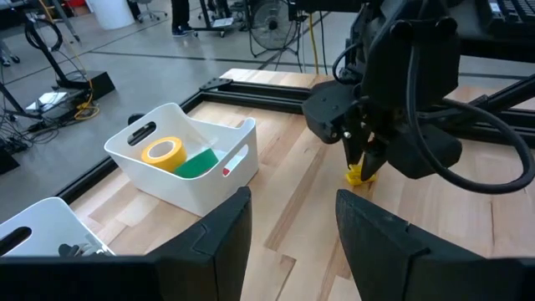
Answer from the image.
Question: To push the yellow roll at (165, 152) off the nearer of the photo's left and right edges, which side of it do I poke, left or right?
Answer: right

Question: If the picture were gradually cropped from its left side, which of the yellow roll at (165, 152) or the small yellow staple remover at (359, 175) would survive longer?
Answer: the small yellow staple remover

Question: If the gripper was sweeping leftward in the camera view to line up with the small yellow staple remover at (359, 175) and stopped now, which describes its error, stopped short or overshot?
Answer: overshot

